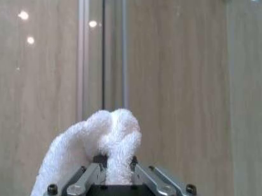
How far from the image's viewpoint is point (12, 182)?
792 mm

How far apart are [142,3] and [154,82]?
1.038ft

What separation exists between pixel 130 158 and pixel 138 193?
4.6 cm

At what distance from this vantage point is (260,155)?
1.056 m

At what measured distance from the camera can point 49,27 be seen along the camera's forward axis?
0.888 metres

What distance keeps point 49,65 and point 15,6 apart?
245 millimetres

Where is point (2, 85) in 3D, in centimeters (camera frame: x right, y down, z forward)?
(-53.9, -3.8, 80.2)

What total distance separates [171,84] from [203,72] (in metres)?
0.211

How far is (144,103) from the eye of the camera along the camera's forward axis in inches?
41.03

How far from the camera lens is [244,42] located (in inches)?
46.27

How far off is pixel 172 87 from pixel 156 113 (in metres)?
0.143

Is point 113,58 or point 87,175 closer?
point 87,175

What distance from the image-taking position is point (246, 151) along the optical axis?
3.665 ft

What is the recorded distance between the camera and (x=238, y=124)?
117.0cm

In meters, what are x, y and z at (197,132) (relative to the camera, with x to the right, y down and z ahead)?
(0.347, 0.138, 1.147)

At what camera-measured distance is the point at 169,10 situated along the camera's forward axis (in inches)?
45.34

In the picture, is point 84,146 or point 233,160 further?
point 233,160

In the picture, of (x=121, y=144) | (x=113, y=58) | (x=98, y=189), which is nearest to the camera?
(x=98, y=189)

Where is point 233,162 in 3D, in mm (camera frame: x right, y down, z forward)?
(542, 259, 1177)

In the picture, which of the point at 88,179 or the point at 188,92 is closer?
the point at 88,179

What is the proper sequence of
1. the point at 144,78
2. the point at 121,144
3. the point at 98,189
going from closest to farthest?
the point at 98,189 < the point at 121,144 < the point at 144,78

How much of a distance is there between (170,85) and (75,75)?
0.497m

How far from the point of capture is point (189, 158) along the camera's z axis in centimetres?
111.6
